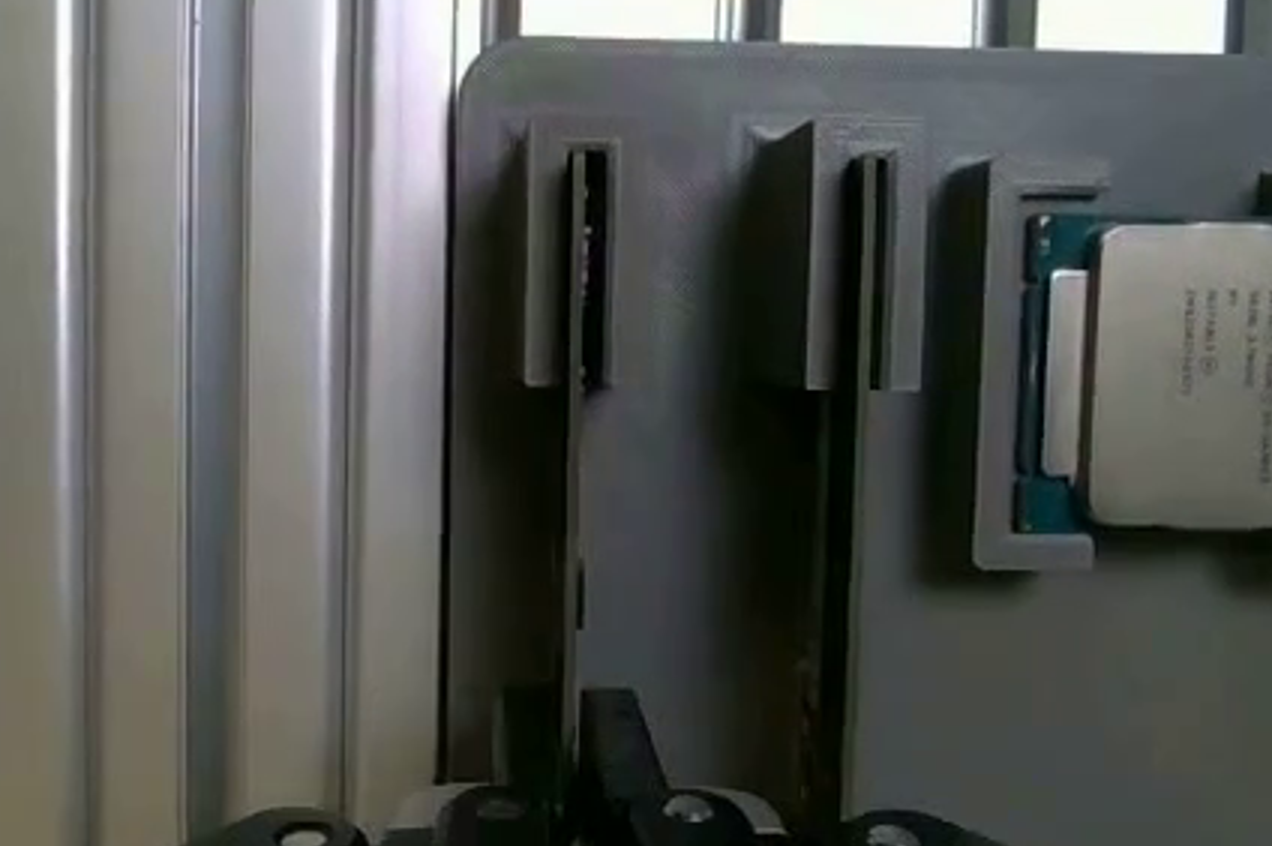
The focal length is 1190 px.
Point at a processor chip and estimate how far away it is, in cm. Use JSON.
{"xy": [1222, 328], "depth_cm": 16.1}
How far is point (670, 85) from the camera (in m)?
0.174
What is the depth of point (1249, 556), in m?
0.179
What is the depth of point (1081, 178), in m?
0.163
